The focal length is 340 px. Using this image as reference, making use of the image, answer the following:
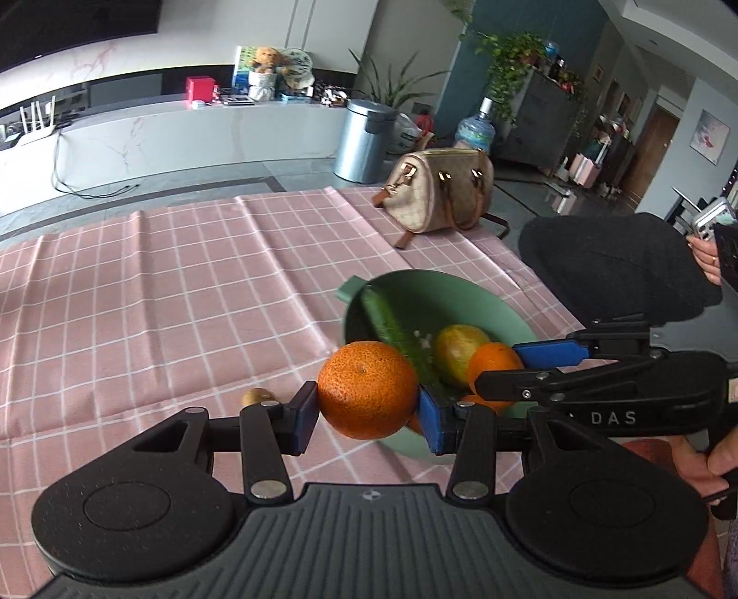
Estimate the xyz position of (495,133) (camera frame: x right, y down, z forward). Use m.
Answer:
(1.007, -1.404, 2.396)

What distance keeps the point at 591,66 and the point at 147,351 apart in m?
4.382

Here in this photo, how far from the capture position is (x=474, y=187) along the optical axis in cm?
56.4

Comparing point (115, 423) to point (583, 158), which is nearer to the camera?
point (115, 423)

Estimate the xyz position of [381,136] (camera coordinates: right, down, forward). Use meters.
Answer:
(0.051, -0.806, 1.482)

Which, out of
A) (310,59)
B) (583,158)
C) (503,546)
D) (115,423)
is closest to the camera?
(503,546)

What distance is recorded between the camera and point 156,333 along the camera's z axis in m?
0.293

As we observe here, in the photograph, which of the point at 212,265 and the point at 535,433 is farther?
the point at 212,265

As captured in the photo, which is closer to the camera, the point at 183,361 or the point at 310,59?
the point at 183,361

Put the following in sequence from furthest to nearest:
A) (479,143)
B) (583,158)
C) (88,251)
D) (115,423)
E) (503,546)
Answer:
1. (583,158)
2. (479,143)
3. (88,251)
4. (115,423)
5. (503,546)

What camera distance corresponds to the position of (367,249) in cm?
48.5

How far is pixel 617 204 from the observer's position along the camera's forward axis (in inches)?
146.44

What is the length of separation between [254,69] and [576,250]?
165.0 cm

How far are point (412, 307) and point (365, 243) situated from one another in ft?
0.586

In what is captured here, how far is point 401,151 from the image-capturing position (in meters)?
2.111

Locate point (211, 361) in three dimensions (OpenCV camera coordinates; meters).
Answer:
(-0.147, 0.049, 0.292)

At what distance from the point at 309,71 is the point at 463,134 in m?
1.203

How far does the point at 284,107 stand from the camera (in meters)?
1.445

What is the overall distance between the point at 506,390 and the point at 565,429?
8.5cm

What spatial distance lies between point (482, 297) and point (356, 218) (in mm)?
273

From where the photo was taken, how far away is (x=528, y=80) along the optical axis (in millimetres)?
2022

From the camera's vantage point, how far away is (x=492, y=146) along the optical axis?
2382 millimetres

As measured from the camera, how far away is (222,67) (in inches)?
51.77
